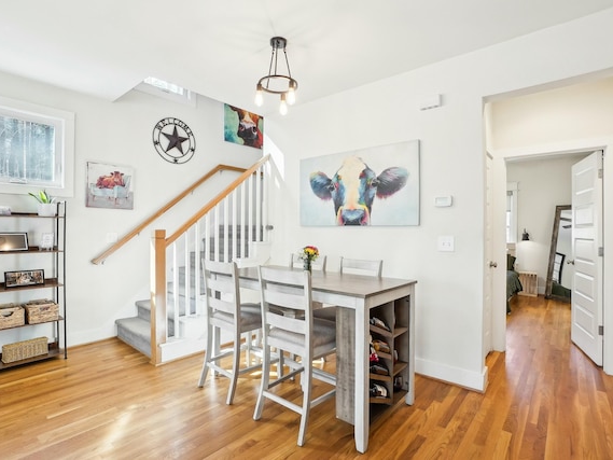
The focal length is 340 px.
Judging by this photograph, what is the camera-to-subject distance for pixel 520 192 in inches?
256

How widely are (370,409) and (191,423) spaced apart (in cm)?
116

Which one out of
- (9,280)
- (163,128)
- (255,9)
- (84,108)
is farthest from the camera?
(163,128)

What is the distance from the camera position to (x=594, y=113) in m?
3.03

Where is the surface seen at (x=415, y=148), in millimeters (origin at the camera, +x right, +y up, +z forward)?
(927, 698, 2896)

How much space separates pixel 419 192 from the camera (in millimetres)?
2893

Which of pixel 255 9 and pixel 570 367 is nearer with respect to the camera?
pixel 255 9

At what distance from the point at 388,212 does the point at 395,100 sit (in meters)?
1.01

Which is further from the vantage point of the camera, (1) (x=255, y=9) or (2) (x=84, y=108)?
(2) (x=84, y=108)

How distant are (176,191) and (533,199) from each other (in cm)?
627

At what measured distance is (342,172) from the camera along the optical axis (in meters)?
3.38

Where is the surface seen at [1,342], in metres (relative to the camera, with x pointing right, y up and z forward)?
(-2.79, -1.03, 3.08)

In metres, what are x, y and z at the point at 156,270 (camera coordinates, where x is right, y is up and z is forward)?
(-1.36, -0.37, 3.07)

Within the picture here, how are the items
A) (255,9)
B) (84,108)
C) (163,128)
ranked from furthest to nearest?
1. (163,128)
2. (84,108)
3. (255,9)

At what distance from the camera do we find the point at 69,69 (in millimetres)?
2958

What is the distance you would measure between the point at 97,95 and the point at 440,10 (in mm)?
3361

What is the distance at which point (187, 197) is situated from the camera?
14.7 feet

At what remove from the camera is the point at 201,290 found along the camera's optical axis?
12.1 feet

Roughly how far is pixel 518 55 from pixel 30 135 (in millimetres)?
4298

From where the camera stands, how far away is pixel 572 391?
2.56m

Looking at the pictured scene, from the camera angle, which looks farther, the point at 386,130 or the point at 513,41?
the point at 386,130

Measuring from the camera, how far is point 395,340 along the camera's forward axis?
95.6 inches

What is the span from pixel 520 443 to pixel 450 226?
1.48 metres
